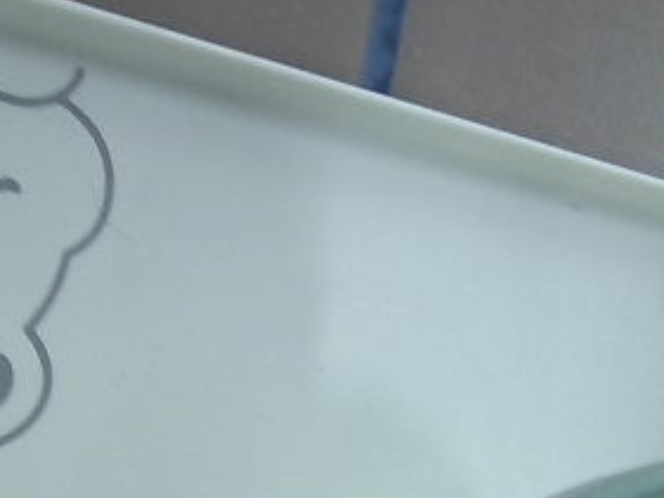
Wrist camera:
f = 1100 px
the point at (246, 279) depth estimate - 292 millimeters
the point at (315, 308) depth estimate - 301 millimeters
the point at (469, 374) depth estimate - 324 millimeters
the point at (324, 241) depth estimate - 303 millimeters
